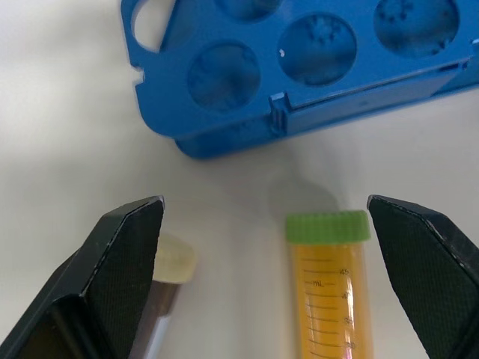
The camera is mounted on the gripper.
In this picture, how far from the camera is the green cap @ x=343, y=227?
approx. 11.3 centimetres
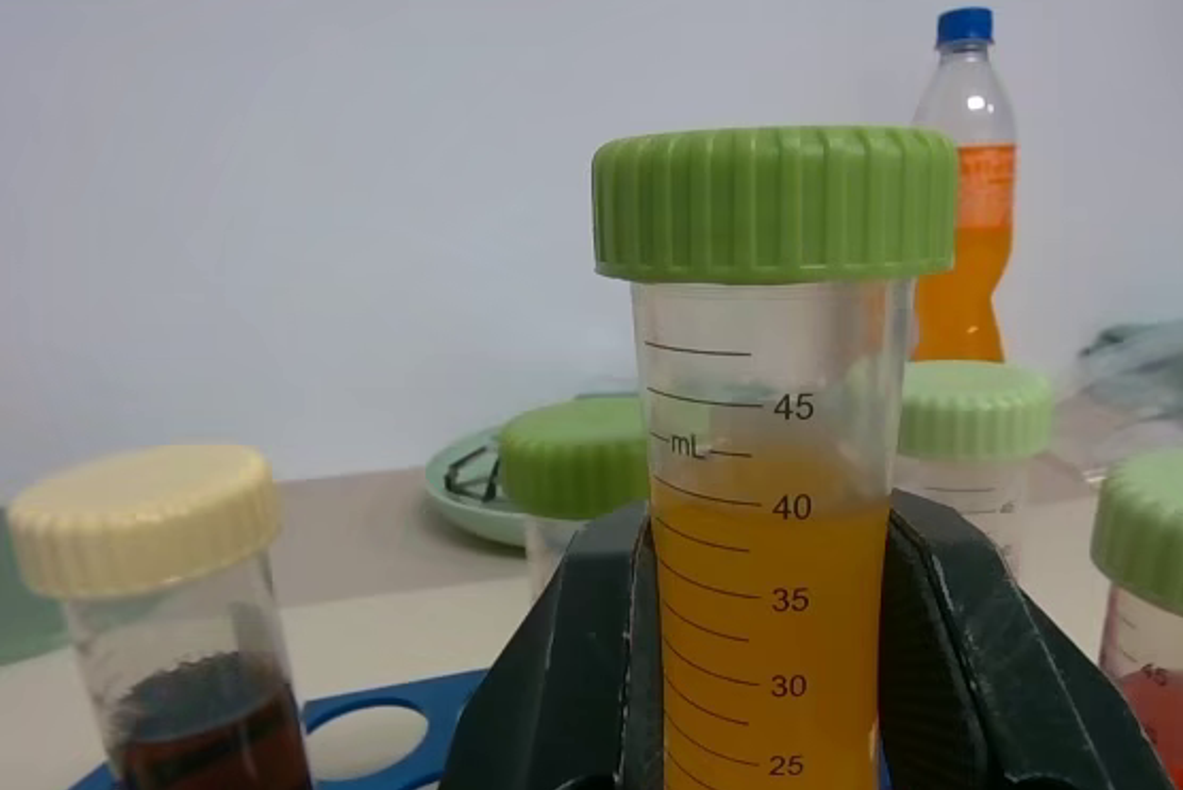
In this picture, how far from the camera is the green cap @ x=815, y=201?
approx. 6.9 centimetres
